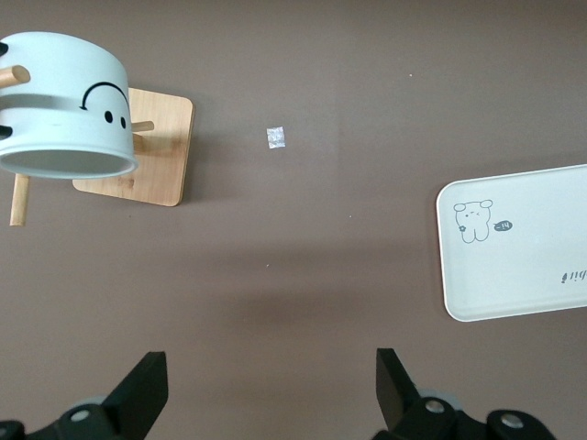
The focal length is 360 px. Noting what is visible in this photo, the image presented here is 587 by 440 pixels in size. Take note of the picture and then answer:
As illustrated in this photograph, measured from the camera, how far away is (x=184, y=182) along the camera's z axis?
1.751 feet

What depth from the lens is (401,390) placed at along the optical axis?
115 millimetres

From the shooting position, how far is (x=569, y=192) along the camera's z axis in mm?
534

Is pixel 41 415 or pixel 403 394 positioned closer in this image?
pixel 403 394

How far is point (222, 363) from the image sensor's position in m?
0.56

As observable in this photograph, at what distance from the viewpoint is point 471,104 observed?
0.52 metres

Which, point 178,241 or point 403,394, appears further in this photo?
point 178,241

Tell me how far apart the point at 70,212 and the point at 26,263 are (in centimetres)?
10.9

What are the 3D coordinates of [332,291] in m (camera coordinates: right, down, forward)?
(0.056, 0.106, 0.552)

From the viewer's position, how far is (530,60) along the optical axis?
20.27 inches

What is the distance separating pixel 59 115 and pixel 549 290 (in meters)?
0.66

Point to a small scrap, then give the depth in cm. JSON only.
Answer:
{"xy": [275, 137], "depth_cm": 52.7}

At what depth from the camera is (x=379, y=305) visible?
0.56m

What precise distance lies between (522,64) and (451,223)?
0.827 ft

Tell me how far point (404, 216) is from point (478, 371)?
0.924 ft

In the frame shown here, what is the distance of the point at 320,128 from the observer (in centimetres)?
52.6

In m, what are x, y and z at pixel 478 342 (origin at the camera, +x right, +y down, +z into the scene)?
(0.290, 0.189, 0.563)
